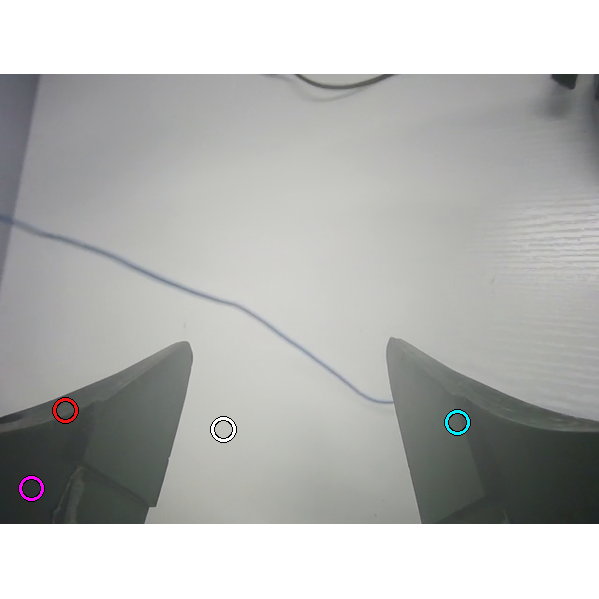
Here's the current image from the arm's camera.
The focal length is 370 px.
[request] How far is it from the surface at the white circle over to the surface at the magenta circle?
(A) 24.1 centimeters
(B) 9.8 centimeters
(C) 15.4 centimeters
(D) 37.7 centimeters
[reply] A
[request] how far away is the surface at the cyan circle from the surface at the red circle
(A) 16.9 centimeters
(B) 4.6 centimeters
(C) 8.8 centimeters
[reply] C
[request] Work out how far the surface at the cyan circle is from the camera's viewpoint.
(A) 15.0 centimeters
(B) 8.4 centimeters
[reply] B
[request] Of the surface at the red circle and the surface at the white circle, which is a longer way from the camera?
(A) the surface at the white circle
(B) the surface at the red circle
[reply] A
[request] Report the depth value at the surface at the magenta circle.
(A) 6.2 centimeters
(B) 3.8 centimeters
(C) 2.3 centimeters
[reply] A
